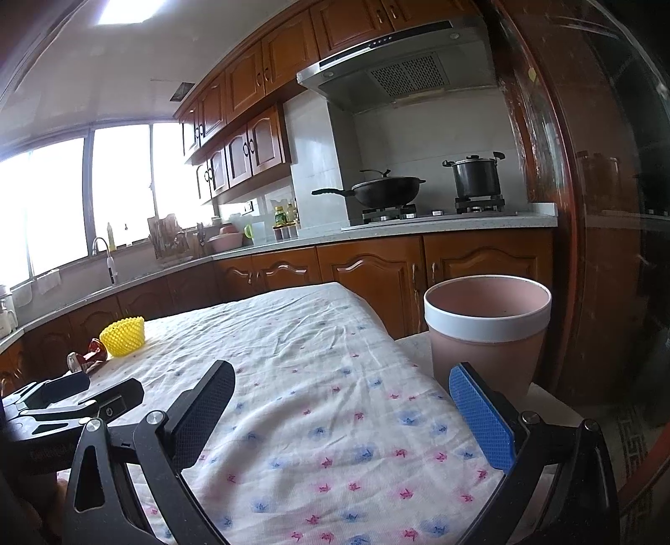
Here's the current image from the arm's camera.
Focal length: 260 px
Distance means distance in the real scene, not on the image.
Any idea how far point (241,107) is from point (375,234)?
Answer:
around 51.1 inches
Need to know the nearer one: point (251,433) or point (345,118).
Answer:
point (251,433)
How far does point (286,320) lie from the point of view of this shot?
Answer:
around 17.7 inches
Which of point (241,107) or point (151,115) is the shorter distance from the camera?
Answer:
point (241,107)
Point (550,355) — depth?
Answer:
around 27.0 inches
